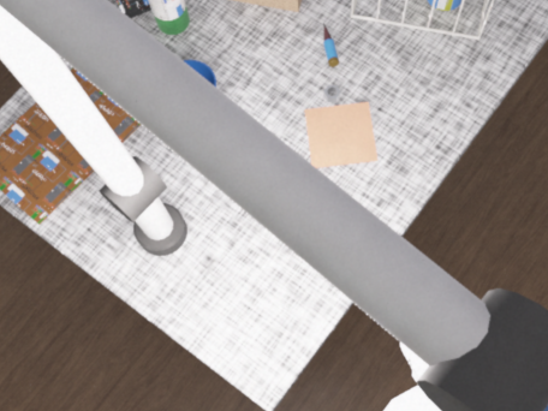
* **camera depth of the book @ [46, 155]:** 110.7 cm.
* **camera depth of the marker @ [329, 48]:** 113.9 cm.
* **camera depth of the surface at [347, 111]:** 110.7 cm.
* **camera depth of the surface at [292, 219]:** 35.9 cm.
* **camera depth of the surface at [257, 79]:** 114.7 cm.
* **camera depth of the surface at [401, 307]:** 34.0 cm.
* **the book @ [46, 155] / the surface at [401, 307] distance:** 90.1 cm.
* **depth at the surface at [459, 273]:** 181.7 cm.
